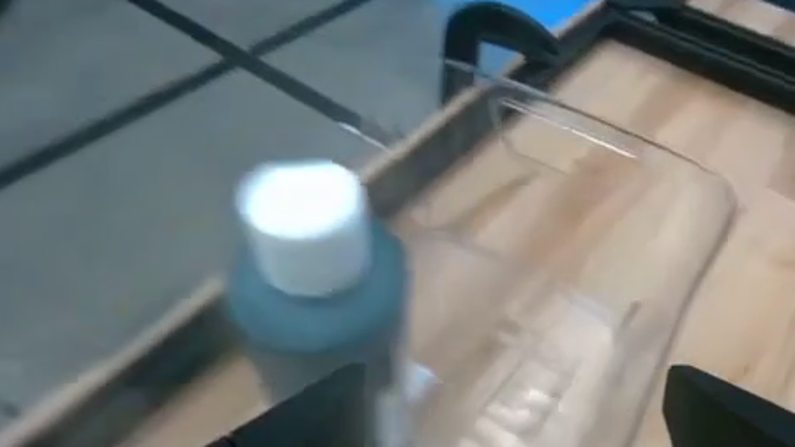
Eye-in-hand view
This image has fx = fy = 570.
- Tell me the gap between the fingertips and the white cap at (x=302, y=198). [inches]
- Looks like 2.7in.
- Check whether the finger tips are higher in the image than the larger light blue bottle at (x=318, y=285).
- No.
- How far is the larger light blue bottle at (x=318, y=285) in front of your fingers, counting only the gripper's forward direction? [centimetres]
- That'd be 3.6cm.
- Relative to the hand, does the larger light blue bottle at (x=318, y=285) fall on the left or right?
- The larger light blue bottle at (x=318, y=285)? left.
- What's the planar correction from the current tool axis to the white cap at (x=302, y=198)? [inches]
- Go 2.0in to the left and 1.1in up.
